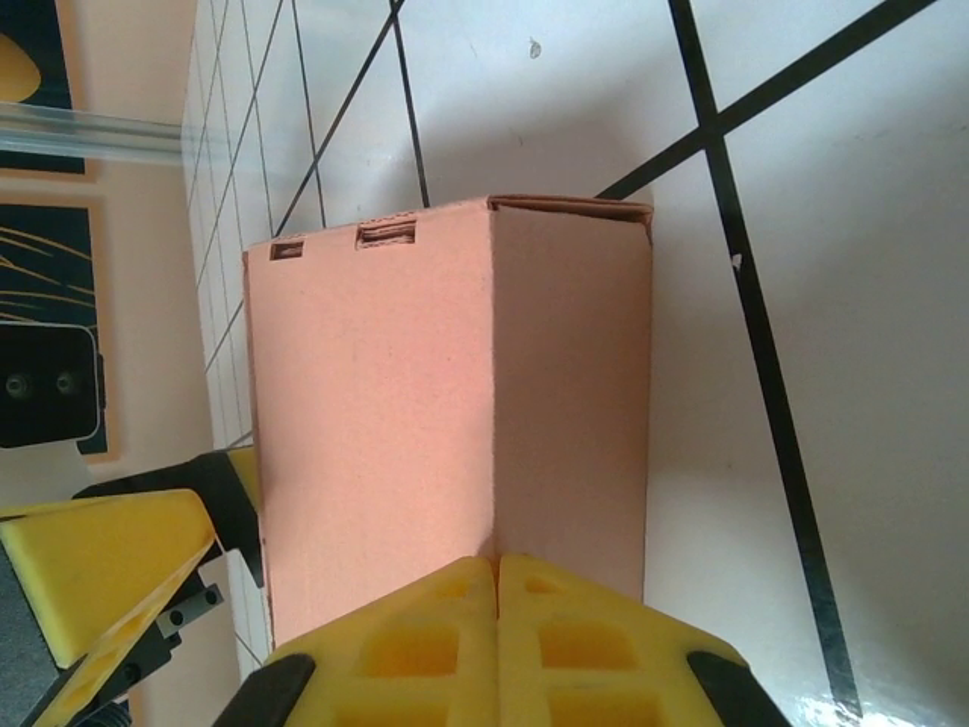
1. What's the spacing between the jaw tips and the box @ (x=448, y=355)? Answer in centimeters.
roughly 4.0 centimetres
